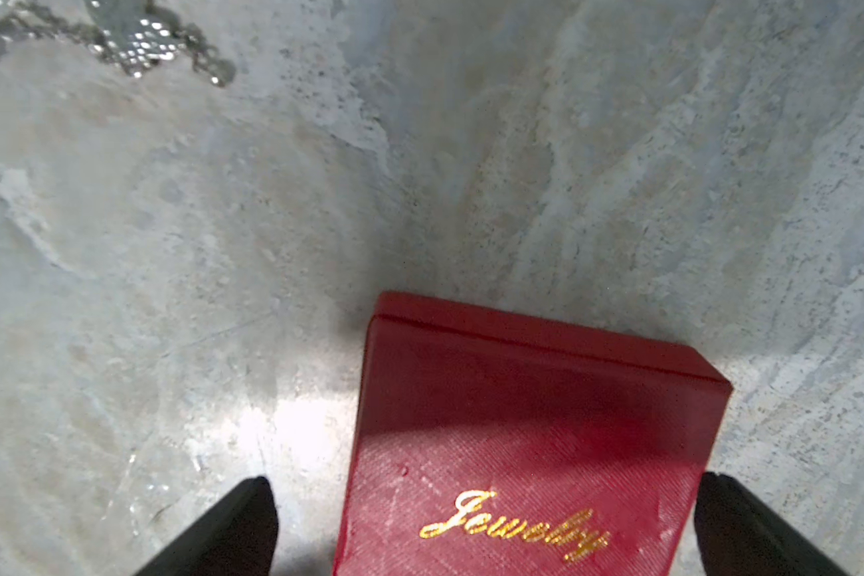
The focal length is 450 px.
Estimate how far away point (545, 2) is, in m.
0.100
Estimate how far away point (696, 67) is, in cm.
10.6
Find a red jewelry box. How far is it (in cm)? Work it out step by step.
Pixel: (534, 431)
Edge pixels: (351, 470), (682, 524)
Size in the image = sqrt((682 - 351)^2 + (524 - 470)^2) = 335 px
True size: about 7.8 cm
Depth = focal length * true size / size in the image = 450 * 7.8 / 335 = 10.5 cm
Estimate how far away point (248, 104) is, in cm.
10.0
